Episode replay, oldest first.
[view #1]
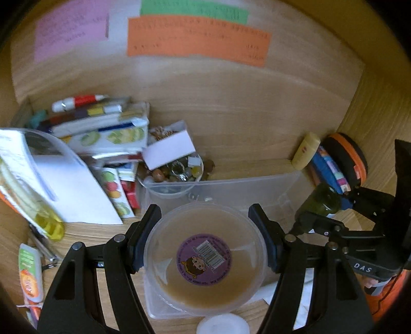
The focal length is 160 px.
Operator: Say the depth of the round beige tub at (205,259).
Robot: The round beige tub at (205,259) sits about 7.0 cm away.
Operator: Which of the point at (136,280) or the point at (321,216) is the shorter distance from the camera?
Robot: the point at (321,216)
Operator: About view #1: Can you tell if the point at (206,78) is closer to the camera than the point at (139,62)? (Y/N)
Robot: N.
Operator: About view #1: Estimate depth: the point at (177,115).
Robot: The point at (177,115) sits about 24.9 cm away.
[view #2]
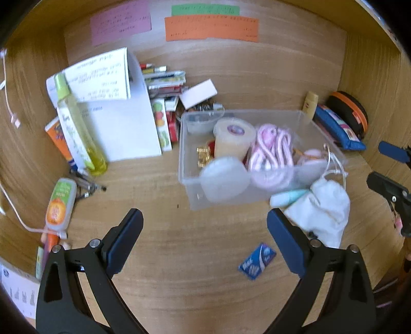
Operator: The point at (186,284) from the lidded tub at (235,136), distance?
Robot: About 21.2 cm apart.
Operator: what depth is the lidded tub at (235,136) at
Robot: It's about 23.0 cm away.
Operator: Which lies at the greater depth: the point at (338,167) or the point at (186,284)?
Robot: Looks like the point at (338,167).
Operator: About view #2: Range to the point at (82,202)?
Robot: Its depth is about 22.4 cm.
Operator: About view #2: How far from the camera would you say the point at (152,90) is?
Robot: 23.3 cm.
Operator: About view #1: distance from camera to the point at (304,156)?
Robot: About 32.8 cm.
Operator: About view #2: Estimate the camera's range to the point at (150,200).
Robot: Approximately 23.4 cm.
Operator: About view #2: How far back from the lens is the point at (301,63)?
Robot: The camera is 30.1 cm from the point at (301,63).
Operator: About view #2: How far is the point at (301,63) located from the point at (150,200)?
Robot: About 48.4 cm, straight-line.
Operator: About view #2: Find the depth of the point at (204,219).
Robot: Maybe 21.1 cm.
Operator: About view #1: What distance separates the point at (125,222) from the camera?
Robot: Depth: 22.3 cm.
